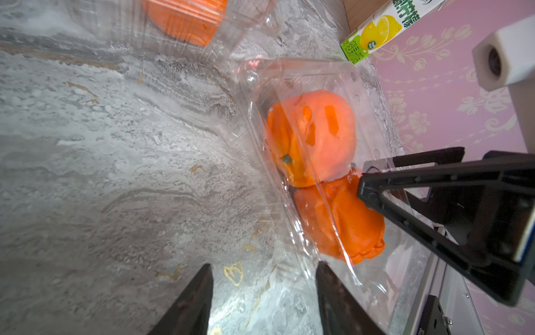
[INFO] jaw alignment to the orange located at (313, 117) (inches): right by 1.4, up by 2.1
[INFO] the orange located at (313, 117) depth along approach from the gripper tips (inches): 2.9
